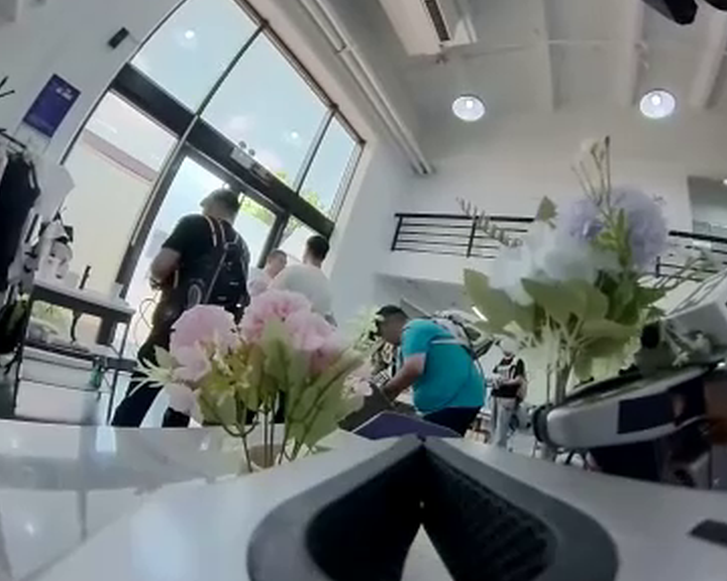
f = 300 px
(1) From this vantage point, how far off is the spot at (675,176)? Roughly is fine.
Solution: approximately 352 centimeters
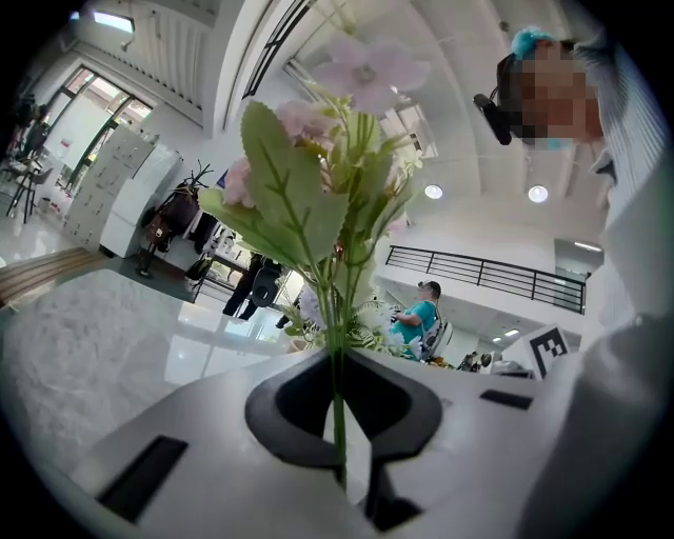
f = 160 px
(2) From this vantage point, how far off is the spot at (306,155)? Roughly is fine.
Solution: approximately 9 centimeters
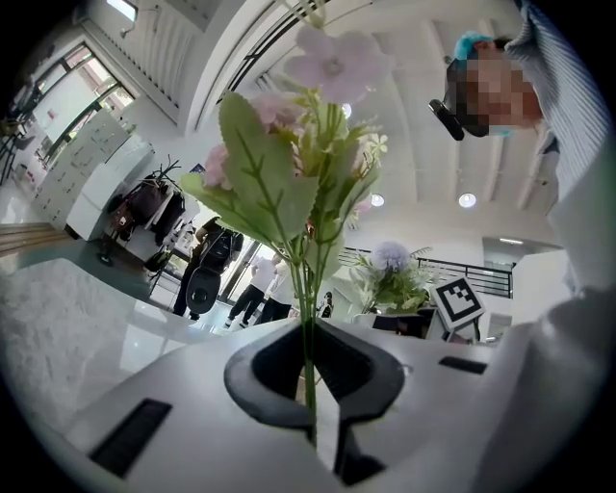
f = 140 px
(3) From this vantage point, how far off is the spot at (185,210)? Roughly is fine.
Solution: approximately 210 centimeters
